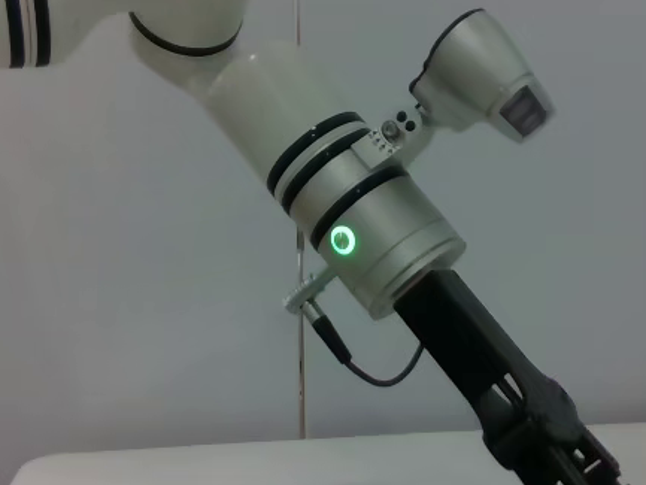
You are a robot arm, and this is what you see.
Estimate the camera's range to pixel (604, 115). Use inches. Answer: About 29.4in
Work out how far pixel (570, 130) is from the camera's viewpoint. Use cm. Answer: About 74.5cm
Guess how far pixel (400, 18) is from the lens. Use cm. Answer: About 71.2cm
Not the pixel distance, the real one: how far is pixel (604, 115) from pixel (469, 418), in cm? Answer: About 28.2cm
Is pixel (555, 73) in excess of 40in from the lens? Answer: Nope
